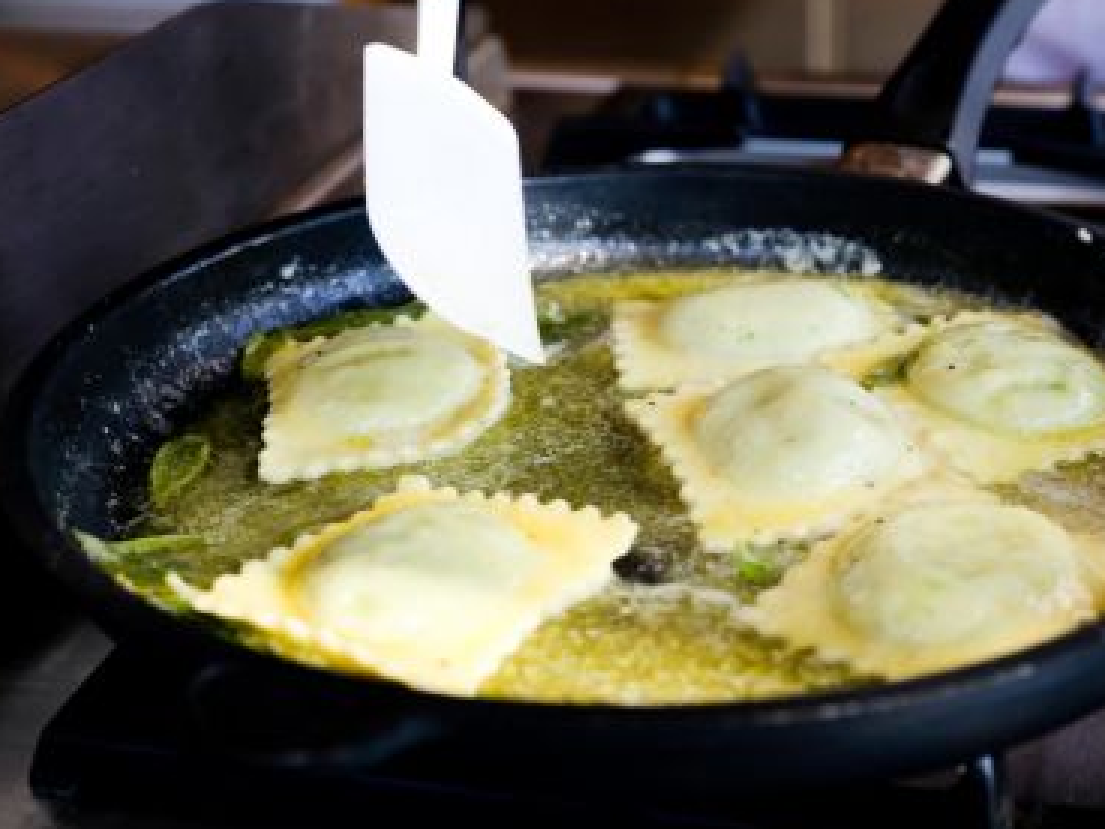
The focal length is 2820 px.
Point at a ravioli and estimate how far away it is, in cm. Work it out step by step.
Pixel: (421, 581)
Edge pixels: (193, 605), (626, 551)
Apparent size = sqrt((626 - 193)^2 + (605 - 551)^2) = 436 px
Physical size ≈ 9.6 cm
Depth = focal length * physical size / apparent size = 2820 * 9.6 / 436 = 62.1 cm
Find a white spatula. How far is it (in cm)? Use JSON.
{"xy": [448, 184], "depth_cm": 68.9}
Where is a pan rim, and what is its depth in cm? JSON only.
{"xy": [713, 716], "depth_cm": 52.0}
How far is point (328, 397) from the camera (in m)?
0.701
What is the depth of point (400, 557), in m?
0.620
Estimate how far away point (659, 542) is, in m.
0.653
